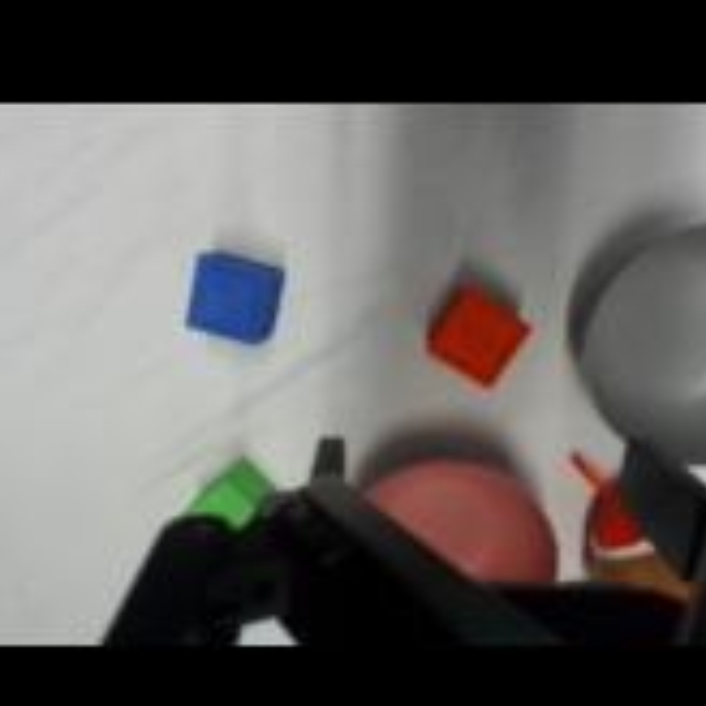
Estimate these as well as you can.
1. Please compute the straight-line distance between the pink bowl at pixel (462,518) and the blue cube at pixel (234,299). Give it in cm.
27.1
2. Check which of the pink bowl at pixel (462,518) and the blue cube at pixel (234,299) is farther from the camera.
pink bowl
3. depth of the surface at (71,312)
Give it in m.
0.457
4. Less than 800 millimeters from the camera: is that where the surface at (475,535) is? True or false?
True.
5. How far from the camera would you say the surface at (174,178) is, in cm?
42.9
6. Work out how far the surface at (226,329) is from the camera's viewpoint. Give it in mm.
398
